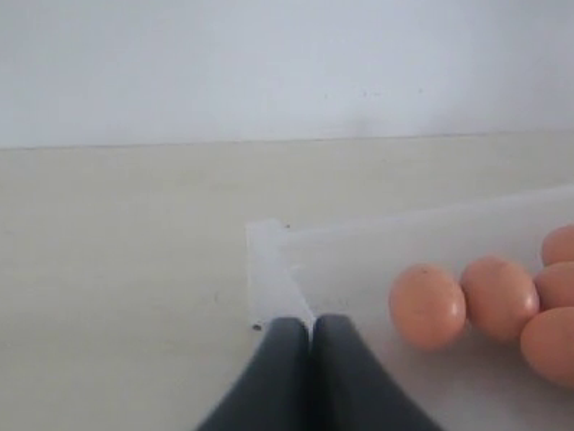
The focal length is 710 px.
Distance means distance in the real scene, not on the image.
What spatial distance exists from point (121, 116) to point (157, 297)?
0.934 feet

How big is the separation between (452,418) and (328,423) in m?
0.275

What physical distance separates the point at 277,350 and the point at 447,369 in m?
0.293

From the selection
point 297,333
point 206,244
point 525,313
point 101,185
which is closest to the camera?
point 297,333

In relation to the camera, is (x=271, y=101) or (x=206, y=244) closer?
(x=206, y=244)

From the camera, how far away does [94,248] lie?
0.521 meters

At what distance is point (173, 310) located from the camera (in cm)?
44.3

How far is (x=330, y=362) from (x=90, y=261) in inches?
17.07

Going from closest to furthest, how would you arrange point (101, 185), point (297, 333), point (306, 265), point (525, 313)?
point (297, 333) → point (525, 313) → point (306, 265) → point (101, 185)

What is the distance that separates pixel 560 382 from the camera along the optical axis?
0.344 m

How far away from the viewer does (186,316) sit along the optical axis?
0.438 metres

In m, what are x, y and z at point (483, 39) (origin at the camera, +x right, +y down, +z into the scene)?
(0.182, -0.162, 0.649)

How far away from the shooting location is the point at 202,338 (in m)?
0.417

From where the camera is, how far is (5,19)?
629mm

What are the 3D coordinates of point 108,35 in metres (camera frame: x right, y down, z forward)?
(-0.158, -0.161, 0.638)

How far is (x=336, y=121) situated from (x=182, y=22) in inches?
6.85

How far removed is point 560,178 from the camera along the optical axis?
606 mm

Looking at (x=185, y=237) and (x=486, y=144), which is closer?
(x=185, y=237)

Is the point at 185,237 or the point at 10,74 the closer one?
the point at 185,237

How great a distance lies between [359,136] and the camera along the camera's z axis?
0.704 metres

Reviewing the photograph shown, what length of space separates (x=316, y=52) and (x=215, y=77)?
0.320ft

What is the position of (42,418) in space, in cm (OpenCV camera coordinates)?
(-12.4, 10.4, 37.1)

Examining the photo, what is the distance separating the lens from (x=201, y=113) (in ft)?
2.261
